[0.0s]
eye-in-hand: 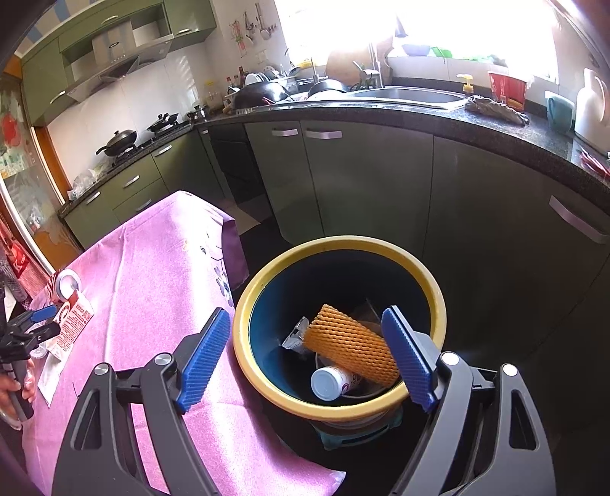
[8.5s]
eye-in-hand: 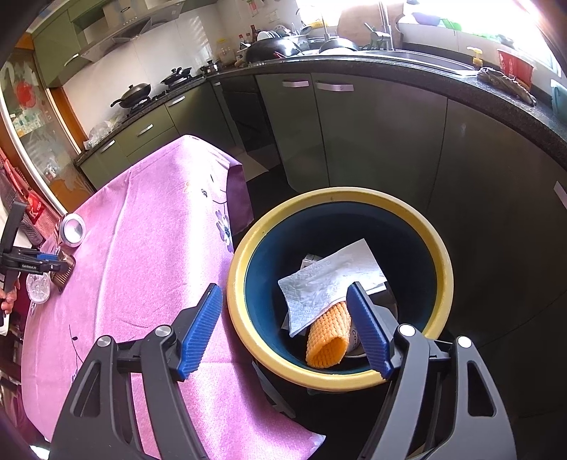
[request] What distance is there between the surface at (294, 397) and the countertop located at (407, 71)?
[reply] roughly 1001 mm
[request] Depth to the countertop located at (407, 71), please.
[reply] roughly 275 mm
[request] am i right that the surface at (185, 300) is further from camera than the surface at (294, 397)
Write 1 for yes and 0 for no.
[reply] 0
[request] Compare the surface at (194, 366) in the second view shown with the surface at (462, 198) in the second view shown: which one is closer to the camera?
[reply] the surface at (194, 366) in the second view shown
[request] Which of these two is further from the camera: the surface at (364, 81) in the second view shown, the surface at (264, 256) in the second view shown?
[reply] the surface at (364, 81) in the second view shown
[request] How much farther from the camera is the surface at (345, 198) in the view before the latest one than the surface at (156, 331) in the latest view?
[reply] 615 mm
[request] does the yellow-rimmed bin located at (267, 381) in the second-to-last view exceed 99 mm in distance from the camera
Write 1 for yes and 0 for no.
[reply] 1
